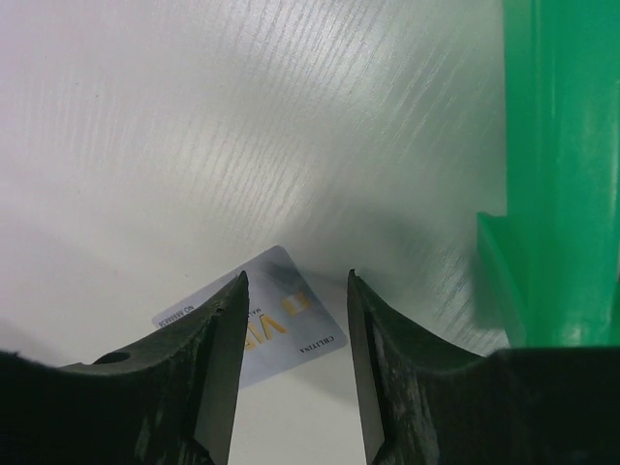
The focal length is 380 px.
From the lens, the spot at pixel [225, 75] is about 0.137 m away.
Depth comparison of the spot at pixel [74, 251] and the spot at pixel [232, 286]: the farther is the spot at pixel [74, 251].
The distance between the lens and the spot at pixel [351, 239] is 0.147 m.
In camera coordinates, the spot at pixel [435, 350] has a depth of 0.077 m.
